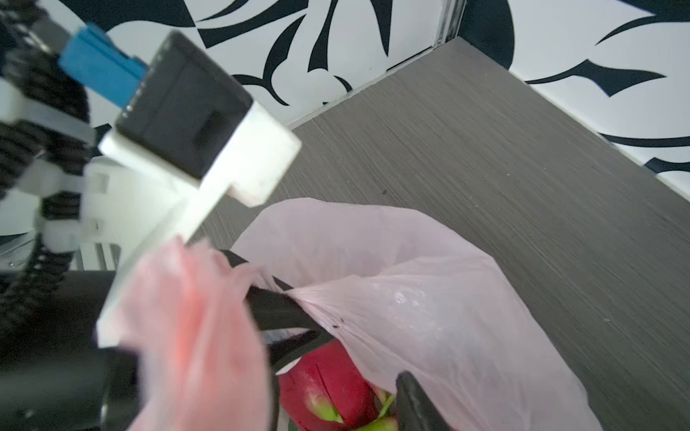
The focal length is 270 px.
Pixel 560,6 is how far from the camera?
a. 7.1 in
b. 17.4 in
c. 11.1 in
b. 17.4 in
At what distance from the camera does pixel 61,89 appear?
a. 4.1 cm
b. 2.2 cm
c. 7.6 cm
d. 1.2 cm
c. 7.6 cm
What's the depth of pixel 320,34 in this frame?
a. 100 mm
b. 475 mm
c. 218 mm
b. 475 mm
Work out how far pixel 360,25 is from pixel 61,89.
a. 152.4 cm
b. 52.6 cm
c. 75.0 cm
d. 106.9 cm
b. 52.6 cm
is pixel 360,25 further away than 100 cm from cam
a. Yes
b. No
b. No
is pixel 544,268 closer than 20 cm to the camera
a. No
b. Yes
a. No
